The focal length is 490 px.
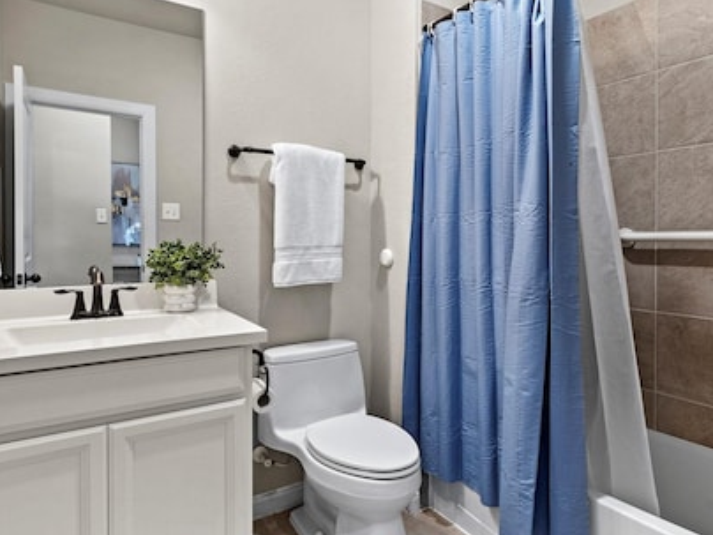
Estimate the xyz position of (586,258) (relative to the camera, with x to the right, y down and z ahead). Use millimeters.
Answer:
(659, -30, 1411)

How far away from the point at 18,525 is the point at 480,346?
133 centimetres

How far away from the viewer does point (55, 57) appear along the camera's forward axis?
1.53 metres

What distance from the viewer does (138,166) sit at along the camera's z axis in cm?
168

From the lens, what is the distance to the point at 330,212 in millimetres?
1969

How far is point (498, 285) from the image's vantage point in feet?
5.22

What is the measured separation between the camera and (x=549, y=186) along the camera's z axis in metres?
1.40

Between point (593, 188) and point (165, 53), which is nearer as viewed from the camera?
point (593, 188)

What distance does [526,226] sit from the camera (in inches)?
56.7

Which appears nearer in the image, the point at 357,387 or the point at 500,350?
the point at 500,350

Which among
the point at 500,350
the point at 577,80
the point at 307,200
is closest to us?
the point at 577,80

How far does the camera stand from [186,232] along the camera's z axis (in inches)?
69.7

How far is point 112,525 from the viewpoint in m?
1.23

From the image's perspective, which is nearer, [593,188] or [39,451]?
[39,451]

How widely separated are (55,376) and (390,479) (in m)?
0.95

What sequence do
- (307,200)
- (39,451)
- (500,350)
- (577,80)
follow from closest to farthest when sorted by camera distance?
1. (39,451)
2. (577,80)
3. (500,350)
4. (307,200)

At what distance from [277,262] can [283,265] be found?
2 cm

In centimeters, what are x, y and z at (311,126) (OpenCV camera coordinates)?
(-19, -60, 203)

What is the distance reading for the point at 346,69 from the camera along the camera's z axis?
210cm

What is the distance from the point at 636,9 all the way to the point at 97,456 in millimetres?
2397

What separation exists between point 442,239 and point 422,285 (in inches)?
8.5

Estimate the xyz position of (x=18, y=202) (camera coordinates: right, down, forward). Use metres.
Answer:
(-1.06, -0.21, 1.51)

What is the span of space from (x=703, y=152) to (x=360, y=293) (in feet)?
4.61
